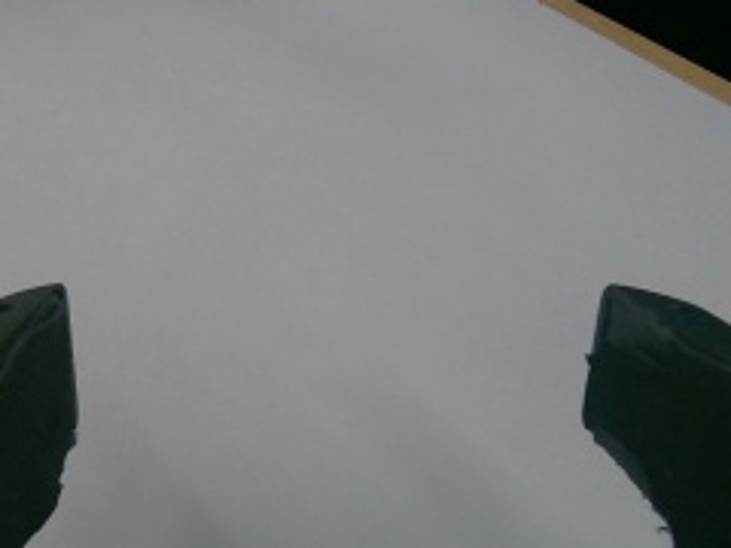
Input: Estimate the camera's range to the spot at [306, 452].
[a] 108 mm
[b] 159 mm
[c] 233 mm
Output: b
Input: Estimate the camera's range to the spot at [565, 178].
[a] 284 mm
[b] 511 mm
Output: a
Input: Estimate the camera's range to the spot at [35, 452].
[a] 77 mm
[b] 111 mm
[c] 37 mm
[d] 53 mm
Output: a
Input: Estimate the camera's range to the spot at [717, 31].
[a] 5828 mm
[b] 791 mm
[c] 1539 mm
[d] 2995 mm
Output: c
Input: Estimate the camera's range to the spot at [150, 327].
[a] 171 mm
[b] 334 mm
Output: a
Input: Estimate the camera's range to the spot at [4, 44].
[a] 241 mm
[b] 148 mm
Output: a
